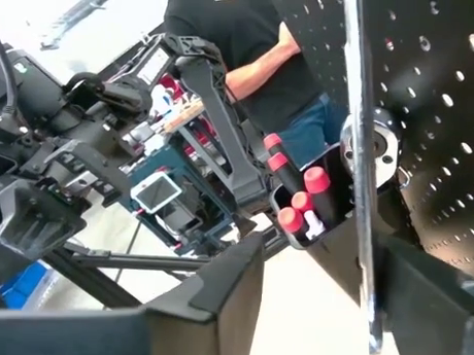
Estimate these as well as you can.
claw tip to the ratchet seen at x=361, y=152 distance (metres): 0.035
